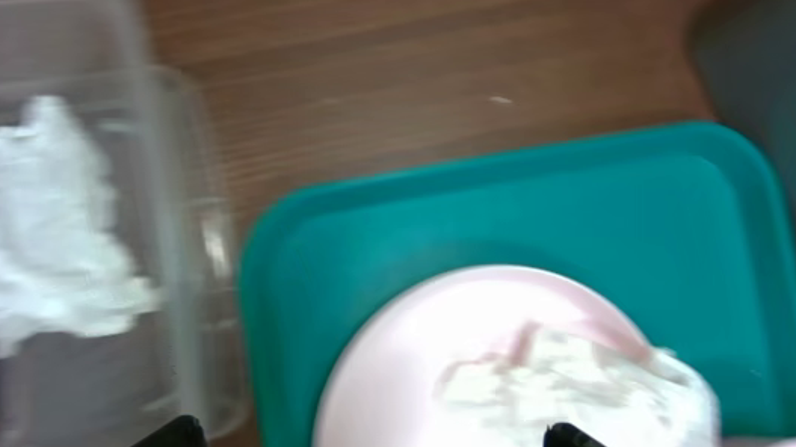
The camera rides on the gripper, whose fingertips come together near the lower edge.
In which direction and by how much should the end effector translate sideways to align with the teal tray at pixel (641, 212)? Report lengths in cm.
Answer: 15.3 cm right
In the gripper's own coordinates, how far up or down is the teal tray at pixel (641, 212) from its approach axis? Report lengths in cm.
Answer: 2.2 cm down
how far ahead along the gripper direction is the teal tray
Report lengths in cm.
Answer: 19.6 cm
